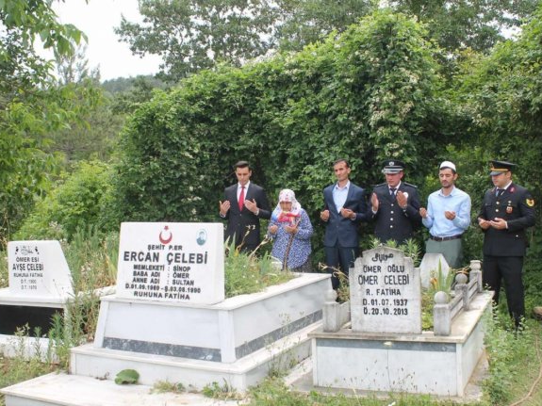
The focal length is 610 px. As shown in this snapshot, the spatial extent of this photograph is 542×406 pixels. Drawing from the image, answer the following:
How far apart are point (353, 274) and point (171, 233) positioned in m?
1.50

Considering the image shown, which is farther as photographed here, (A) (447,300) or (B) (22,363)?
(B) (22,363)

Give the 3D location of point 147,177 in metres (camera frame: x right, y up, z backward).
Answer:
(-1.85, 0.38, -9.17)

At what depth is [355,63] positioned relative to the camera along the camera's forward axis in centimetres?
780

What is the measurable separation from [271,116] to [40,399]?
213 inches

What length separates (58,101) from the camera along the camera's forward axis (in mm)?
7129

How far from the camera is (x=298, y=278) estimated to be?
6.05m

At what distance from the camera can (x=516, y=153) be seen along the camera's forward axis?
7659 mm

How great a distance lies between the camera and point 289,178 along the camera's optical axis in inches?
340

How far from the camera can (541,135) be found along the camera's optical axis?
7280 millimetres

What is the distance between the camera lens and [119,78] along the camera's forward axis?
202 feet

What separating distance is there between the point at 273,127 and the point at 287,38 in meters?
15.6

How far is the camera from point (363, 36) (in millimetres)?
7647

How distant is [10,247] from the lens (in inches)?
231

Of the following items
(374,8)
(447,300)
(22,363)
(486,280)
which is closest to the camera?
(447,300)

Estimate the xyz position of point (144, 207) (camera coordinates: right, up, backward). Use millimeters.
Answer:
(-1947, -73, -9425)

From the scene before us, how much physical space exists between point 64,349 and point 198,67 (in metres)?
24.7

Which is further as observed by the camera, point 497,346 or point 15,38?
point 15,38

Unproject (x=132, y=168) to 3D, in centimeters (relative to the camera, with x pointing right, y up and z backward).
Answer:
(-210, 53, -925)

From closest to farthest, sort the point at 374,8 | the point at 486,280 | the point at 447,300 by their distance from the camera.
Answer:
1. the point at 447,300
2. the point at 486,280
3. the point at 374,8

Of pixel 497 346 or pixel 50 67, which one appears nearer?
pixel 497 346

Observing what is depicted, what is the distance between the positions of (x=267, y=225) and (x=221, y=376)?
15.7 ft

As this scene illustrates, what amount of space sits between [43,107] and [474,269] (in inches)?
210
